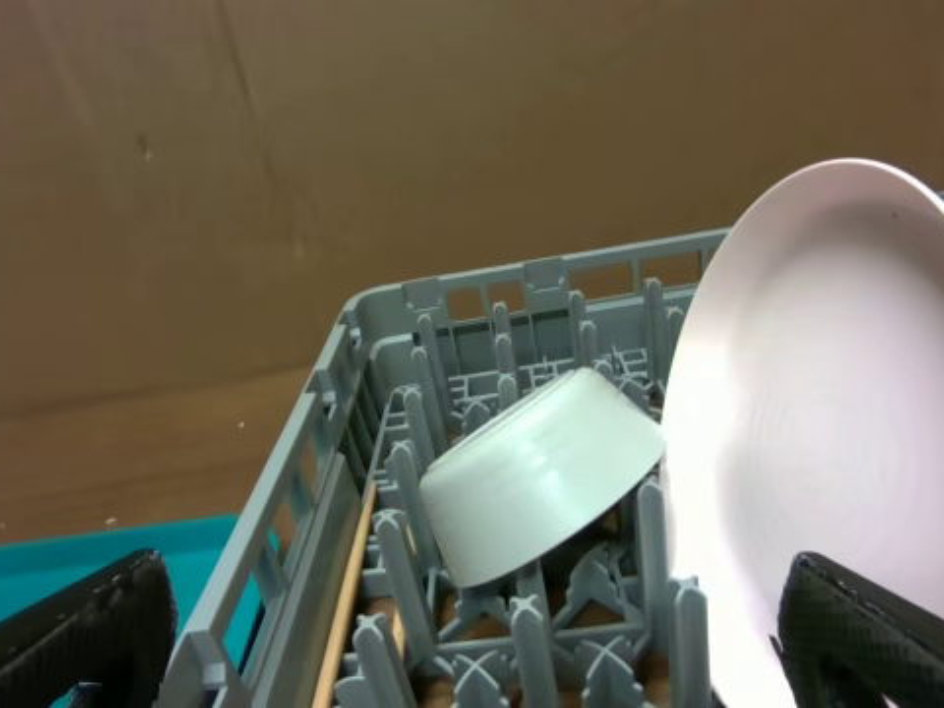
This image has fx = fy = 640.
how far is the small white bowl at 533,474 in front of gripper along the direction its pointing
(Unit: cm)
~12.6cm

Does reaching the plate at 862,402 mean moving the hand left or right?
right

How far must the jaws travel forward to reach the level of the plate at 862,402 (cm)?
~11.4cm

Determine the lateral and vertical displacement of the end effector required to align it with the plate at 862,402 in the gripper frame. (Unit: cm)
right by 12.8cm, then down by 3.2cm

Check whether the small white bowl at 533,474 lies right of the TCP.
yes

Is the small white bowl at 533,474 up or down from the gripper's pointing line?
down

